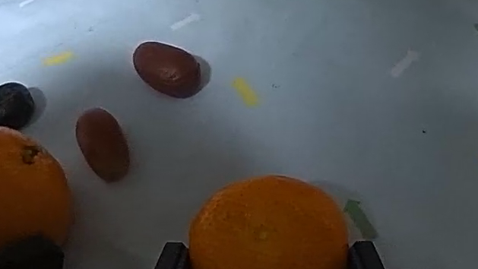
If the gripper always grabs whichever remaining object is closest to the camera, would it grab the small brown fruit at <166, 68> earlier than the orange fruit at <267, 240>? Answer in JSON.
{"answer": "no"}
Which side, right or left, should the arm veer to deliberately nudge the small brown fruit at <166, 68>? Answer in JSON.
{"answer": "left"}
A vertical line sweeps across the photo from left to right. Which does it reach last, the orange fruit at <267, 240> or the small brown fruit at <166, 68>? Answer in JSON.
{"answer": "the orange fruit"}
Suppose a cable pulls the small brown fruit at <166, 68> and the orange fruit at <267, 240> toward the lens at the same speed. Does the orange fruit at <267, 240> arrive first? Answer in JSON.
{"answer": "yes"}
